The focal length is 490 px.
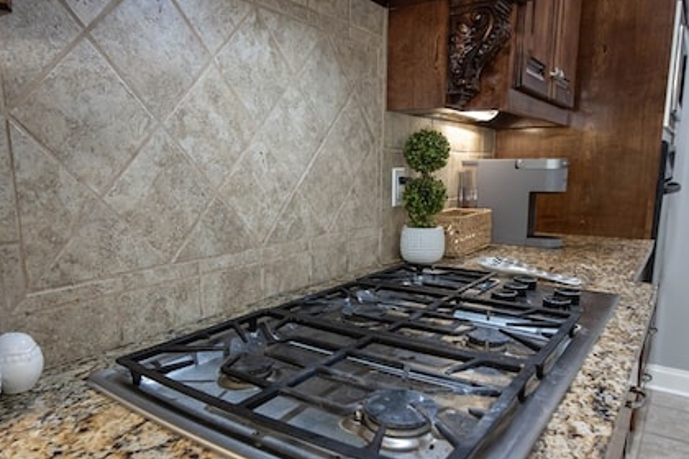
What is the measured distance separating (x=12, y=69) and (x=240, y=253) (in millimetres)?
492

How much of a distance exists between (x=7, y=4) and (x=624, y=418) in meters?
1.02

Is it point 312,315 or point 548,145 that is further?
point 548,145

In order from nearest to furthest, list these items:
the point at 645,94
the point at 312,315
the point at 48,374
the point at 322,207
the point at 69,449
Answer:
the point at 69,449 < the point at 48,374 < the point at 312,315 < the point at 322,207 < the point at 645,94

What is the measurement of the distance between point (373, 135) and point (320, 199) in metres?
0.30

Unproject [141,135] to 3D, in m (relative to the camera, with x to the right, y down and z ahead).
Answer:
(-0.34, -0.15, 0.81)

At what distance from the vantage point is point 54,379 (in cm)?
66

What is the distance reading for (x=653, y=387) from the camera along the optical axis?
2.56m

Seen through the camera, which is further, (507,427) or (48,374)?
(48,374)

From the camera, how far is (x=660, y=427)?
2.21m

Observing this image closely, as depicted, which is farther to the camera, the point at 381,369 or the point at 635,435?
the point at 635,435

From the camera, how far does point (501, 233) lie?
1920mm

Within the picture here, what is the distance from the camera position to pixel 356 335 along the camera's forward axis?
767 mm

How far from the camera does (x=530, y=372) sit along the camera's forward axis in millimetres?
611

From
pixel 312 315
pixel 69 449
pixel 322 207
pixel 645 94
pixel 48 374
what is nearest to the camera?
pixel 69 449

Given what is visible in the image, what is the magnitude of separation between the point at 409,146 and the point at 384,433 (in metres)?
1.08

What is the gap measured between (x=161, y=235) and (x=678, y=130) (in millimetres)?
2581

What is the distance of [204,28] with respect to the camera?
896 mm

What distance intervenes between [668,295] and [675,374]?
41 centimetres

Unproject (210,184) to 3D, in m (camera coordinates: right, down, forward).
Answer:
(-0.26, -0.08, 0.93)

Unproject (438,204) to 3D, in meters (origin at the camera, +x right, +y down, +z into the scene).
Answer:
(0.27, -0.07, 1.43)

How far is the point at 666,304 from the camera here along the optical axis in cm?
255

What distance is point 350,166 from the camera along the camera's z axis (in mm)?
1306
